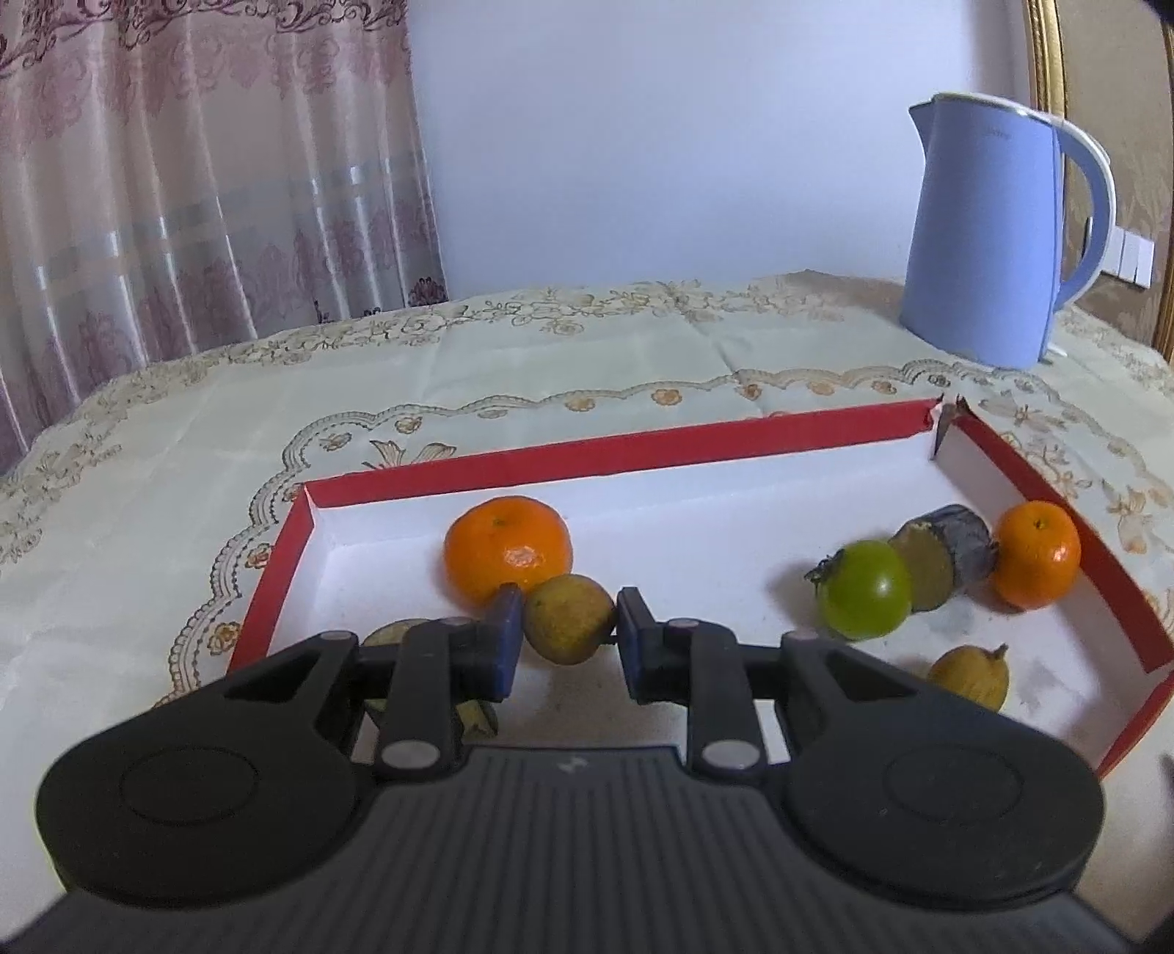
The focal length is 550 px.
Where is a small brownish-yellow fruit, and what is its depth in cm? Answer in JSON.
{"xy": [569, 618], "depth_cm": 14.4}
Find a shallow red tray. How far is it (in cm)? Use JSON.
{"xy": [274, 579], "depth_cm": 17.8}
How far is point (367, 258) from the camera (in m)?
1.048
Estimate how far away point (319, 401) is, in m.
0.370
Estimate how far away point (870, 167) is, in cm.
81.4
